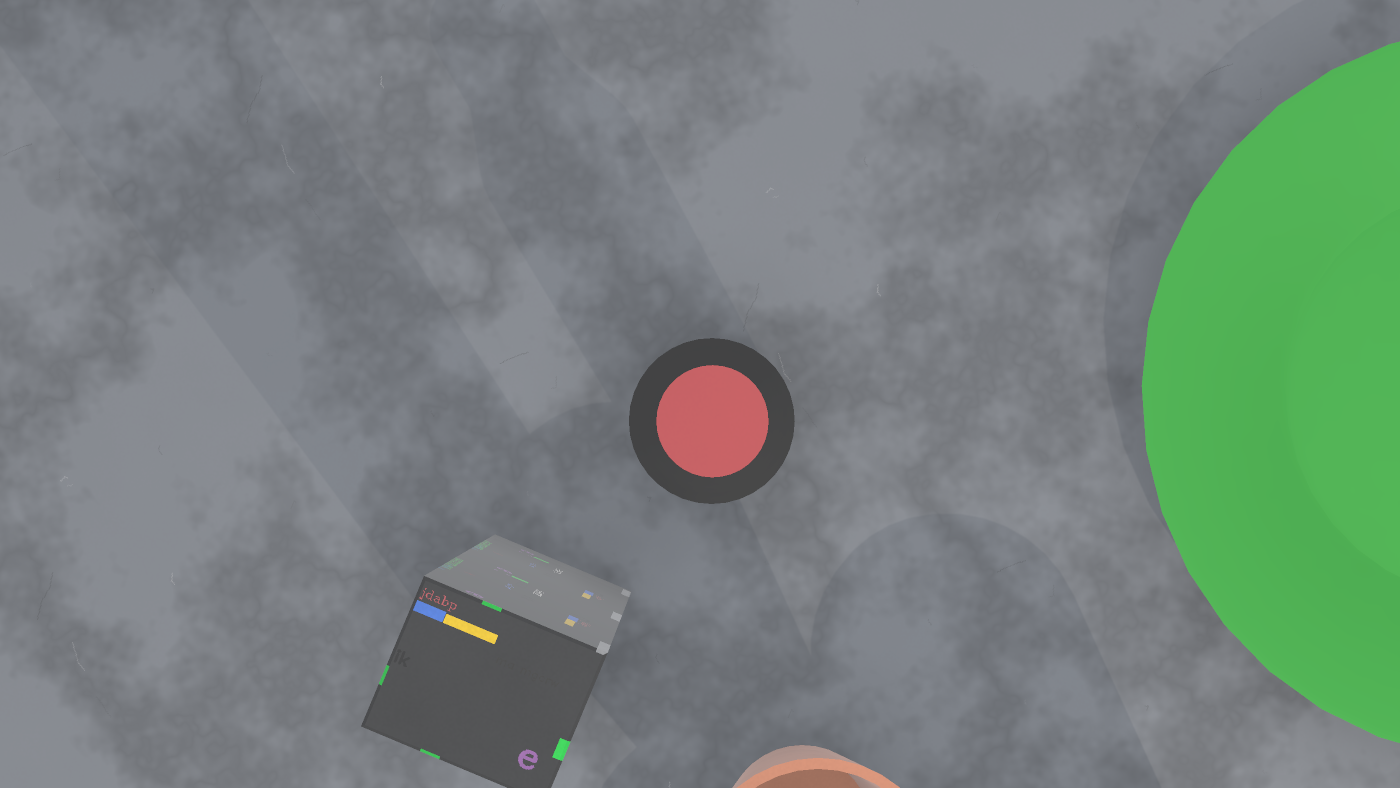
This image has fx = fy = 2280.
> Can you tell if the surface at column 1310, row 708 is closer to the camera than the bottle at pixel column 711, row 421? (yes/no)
No.
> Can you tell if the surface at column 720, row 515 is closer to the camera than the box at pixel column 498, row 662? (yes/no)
No.
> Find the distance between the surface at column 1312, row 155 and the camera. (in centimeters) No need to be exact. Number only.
70
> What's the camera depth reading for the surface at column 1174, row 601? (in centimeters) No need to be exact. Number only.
71
